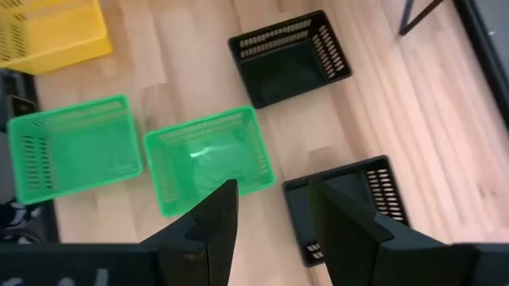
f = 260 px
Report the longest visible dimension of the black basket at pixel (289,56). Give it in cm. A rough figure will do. About 16 cm.
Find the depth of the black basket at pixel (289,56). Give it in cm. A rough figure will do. About 43 cm.
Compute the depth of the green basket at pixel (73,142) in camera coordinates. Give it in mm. About 379 mm.
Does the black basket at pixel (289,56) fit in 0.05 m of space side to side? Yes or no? No.
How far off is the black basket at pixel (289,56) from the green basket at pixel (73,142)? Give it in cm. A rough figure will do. About 36 cm.
